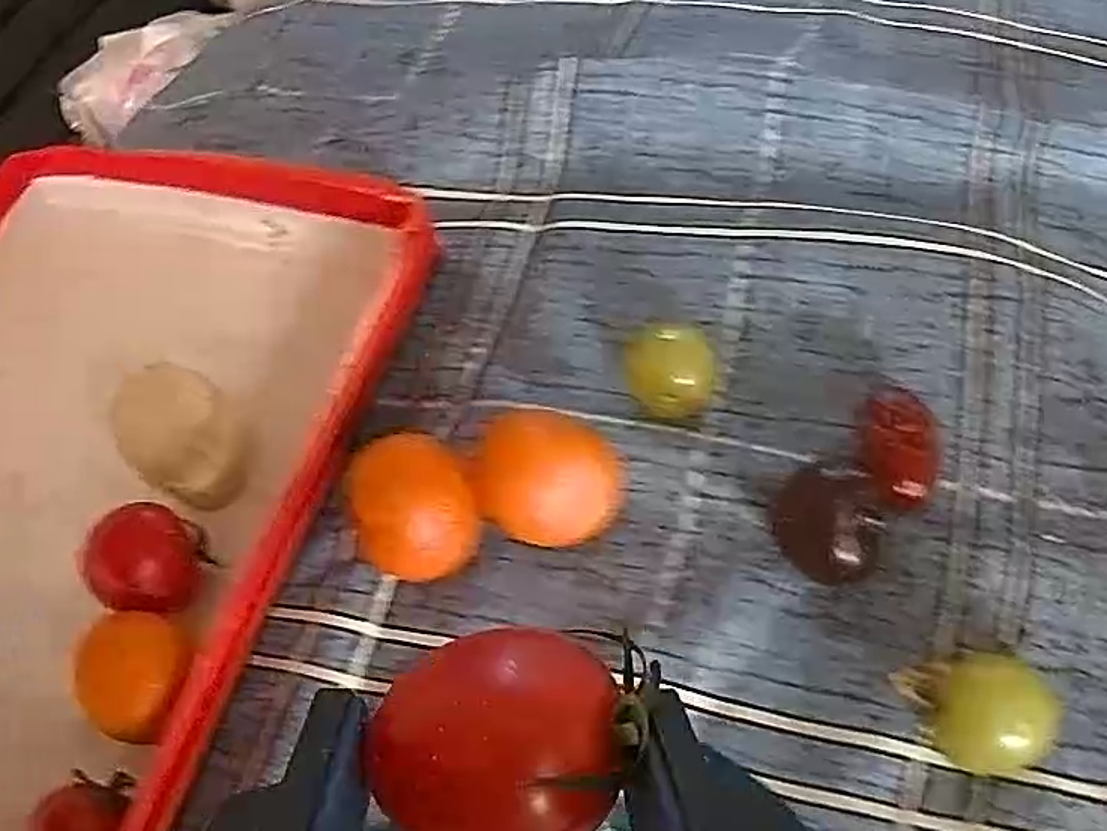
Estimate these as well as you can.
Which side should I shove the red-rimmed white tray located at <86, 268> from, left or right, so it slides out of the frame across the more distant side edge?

left

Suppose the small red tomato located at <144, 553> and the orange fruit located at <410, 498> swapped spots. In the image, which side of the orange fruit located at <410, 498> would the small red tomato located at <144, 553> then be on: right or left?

right

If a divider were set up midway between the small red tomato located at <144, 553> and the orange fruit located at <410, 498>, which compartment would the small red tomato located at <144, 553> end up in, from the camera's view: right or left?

left

